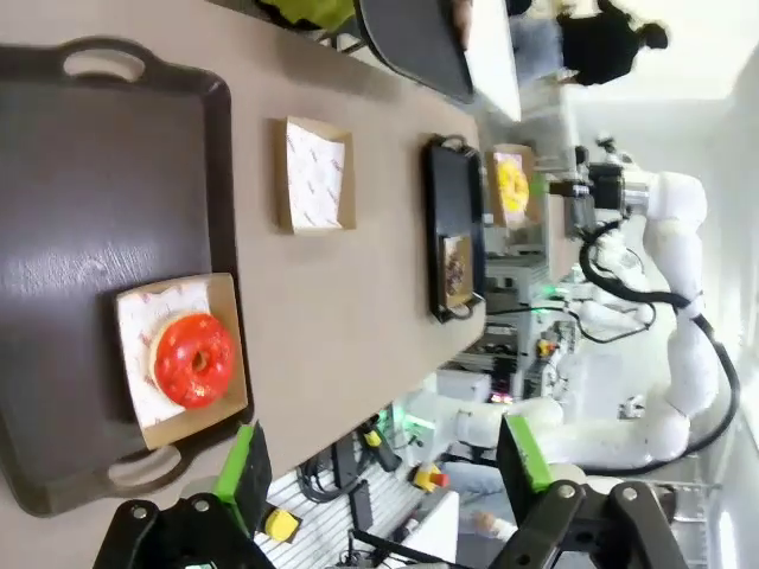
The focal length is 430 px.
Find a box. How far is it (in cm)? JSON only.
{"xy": [314, 184], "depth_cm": 56.7}
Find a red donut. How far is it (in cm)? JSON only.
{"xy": [193, 362], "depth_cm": 38.6}
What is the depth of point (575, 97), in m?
3.785
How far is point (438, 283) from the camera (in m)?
0.848
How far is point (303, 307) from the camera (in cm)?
56.2
